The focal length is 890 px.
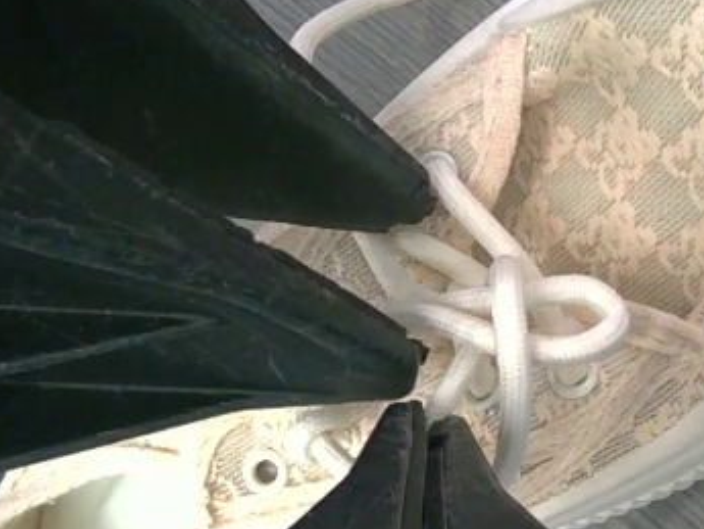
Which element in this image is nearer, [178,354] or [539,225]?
[178,354]

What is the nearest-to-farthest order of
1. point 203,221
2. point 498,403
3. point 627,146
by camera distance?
point 203,221 → point 498,403 → point 627,146

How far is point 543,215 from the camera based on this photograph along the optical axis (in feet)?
0.569

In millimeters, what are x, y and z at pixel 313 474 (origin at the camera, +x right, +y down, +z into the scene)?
(-7, 40, 169)

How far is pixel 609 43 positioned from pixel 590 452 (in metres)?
0.072

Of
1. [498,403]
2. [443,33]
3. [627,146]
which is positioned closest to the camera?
[498,403]

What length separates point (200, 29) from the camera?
132 mm

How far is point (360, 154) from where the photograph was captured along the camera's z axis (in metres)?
0.149

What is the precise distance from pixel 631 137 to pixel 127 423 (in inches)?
3.97

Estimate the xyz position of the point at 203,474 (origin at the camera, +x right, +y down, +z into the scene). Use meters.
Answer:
(-0.029, 0.041, 0.173)

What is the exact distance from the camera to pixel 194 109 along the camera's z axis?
0.144 metres

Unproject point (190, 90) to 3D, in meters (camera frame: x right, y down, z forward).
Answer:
(-0.024, -0.026, 0.141)

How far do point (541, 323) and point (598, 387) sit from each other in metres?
0.021

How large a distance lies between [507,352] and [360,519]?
0.157 feet

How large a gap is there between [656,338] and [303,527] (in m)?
0.080

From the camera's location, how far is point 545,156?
17.3 centimetres

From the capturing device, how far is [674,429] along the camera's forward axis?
0.149m

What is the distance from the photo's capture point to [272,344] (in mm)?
129

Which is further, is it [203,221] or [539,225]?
[539,225]

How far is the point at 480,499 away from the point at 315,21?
0.161 m

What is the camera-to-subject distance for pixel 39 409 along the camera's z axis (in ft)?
0.457

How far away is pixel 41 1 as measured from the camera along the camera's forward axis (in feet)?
0.431

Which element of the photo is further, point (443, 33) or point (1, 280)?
point (443, 33)
